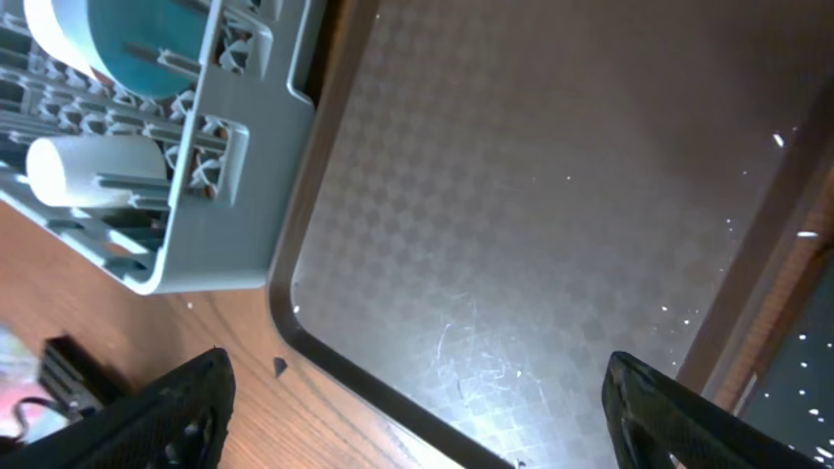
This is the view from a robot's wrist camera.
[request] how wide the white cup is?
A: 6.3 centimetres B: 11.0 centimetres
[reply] A: 6.3 centimetres
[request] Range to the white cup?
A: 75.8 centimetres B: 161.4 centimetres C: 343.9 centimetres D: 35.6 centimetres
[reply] D: 35.6 centimetres
